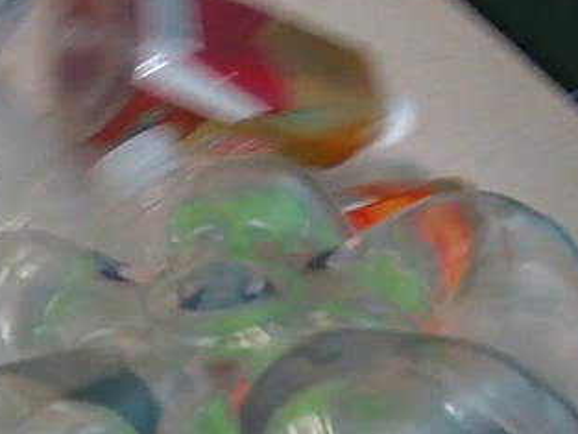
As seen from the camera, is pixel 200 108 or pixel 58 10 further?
pixel 58 10

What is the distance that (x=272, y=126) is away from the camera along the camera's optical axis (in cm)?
31.0

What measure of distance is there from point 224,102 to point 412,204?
103 mm

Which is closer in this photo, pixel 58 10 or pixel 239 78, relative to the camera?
pixel 239 78

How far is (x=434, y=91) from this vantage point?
1.697ft

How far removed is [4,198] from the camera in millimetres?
270

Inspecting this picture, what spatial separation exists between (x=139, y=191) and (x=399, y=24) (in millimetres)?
307

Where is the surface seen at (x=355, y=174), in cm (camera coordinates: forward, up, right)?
(42.3, 2.4, 3.8)

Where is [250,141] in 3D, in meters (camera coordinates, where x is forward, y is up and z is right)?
(0.313, 0.032, -0.017)

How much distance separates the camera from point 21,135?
0.28 meters

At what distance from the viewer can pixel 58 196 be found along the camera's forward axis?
286 mm

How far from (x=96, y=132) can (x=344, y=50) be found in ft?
0.41

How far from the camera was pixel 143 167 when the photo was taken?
0.878 ft

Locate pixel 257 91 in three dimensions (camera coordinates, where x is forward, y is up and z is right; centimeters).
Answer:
(29.5, 5.0, -1.3)

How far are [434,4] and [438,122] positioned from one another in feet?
0.36

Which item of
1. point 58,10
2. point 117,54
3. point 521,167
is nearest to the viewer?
point 117,54

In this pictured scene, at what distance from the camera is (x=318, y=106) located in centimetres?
32.1

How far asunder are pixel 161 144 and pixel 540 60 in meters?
0.48

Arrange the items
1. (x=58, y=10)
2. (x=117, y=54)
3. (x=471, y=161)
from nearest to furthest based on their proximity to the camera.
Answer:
(x=117, y=54) → (x=58, y=10) → (x=471, y=161)

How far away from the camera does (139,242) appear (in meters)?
0.28

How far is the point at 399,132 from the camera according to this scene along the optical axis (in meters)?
0.39

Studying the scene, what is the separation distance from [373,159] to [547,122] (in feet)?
0.83
